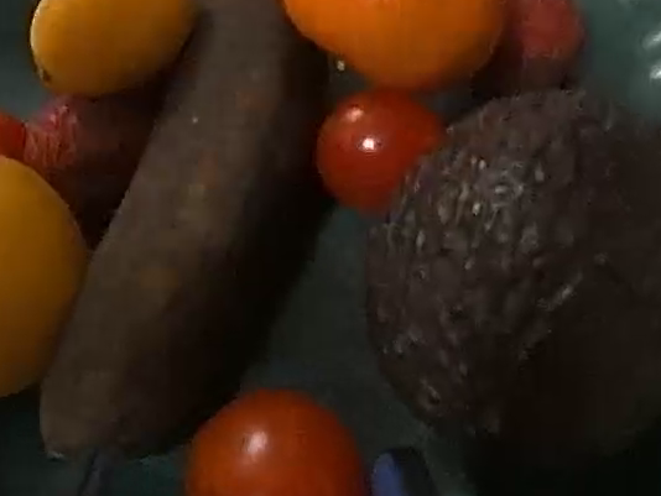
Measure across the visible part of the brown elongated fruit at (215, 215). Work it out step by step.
True size ≈ 3.9 cm
Edge pixels: (130, 185), (310, 248)
Size in the image = √((310 - 130)² + (248 - 185)²) = 191 px
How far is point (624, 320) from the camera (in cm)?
9.2
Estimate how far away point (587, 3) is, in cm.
16.7
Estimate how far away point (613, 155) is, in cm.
9.9
